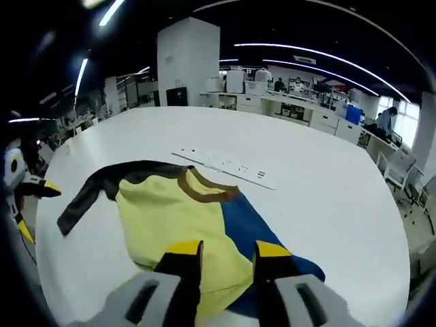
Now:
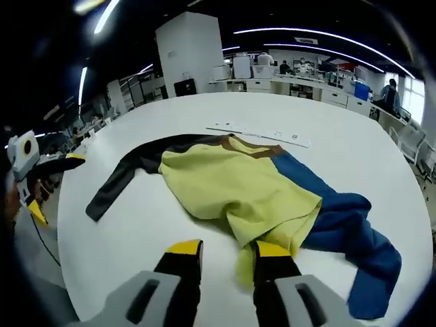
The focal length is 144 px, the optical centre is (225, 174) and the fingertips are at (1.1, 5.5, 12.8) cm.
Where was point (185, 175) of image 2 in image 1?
[134, 211]
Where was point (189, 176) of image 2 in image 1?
[138, 213]
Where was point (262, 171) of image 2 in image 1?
[206, 221]
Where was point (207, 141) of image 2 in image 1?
[166, 171]
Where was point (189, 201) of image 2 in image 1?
[133, 241]
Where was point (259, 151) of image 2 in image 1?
[213, 193]
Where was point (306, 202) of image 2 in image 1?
[239, 271]
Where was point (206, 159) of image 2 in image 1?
[154, 199]
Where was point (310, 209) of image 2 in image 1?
[241, 280]
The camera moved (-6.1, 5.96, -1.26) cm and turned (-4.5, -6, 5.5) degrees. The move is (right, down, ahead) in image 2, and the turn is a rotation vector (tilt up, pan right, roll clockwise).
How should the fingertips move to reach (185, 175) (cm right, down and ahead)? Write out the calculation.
Same point in image 1: (134, 211)
Lens distortion: too large to triangulate
Depth ≈ 24.8 cm
Right of the camera ≈ -7.1 cm
Down from the camera ≈ 0.1 cm
From the fingertips = (right, down, depth) - fingertips = (-7.1, 0.1, 24.8) - (1.1, 5.5, 12.8) = (-8.2, -5.4, 12.0) cm
Would the fingertips close on that exact spot? no
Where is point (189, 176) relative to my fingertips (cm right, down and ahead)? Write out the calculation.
Same point in image 1: (138, 213)
Lens distortion: too large to triangulate
Depth ≈ 24.0 cm
Right of the camera ≈ -6.1 cm
Down from the camera ≈ 0.2 cm
From the fingertips = (right, down, depth) - fingertips = (-6.1, 0.2, 24.0) - (1.1, 5.5, 12.8) = (-7.2, -5.3, 11.2) cm
Would the fingertips close on that exact spot? no
